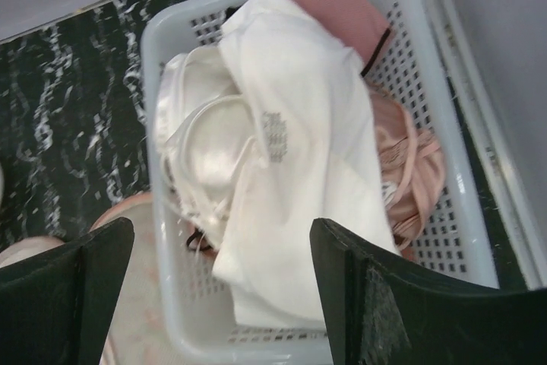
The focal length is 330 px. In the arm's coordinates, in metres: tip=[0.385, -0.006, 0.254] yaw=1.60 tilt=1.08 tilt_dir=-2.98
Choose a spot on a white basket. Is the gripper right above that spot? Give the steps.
White basket: at (210, 340)
Spot straight below the gripper: (260, 233)
Error right in the image ≈ -0.053 m
Error up in the image ≈ -0.092 m
Image right, in the arm's axes = (cos(yaw), sin(yaw)) = (cos(1.60), sin(1.60)) = (-0.029, 1.000)
Image up, in the arm's axes = (-sin(yaw), cos(yaw)) = (-1.000, -0.029)
Move = error right × image right + error up × image up = -0.053 × (-0.029, 1.000) + (-0.092) × (-1.000, -0.029) = (0.094, -0.050) m
Goal = tip + move = (0.385, -0.006) + (0.094, -0.050) = (0.479, -0.056) m
Distance to move = √(0.094² + (-0.050)²) = 0.106 m
Lined up (within 0.02 m)? 0.106 ≥ 0.02, so no
